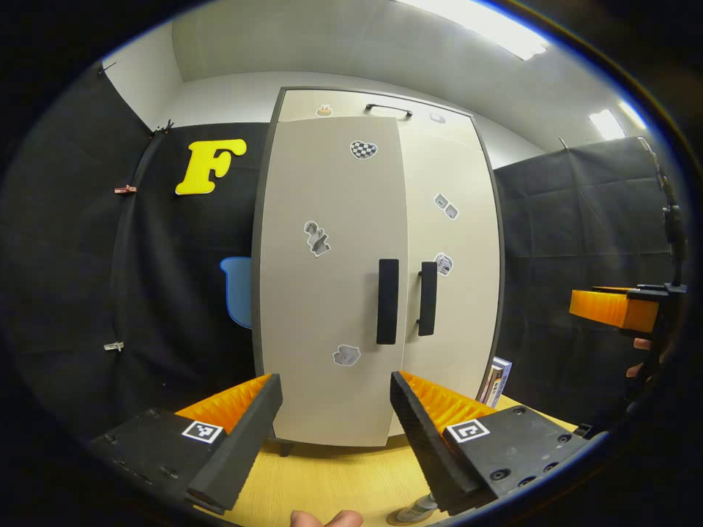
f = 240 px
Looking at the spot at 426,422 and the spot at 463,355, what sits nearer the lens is the spot at 426,422.
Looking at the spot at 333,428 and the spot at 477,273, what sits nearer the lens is the spot at 333,428.
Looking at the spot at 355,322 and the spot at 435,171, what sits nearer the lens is the spot at 355,322.
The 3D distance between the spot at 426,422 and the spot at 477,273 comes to 49 centimeters.
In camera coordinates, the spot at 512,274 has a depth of 122 centimeters.
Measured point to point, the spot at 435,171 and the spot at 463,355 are 50 centimeters apart.
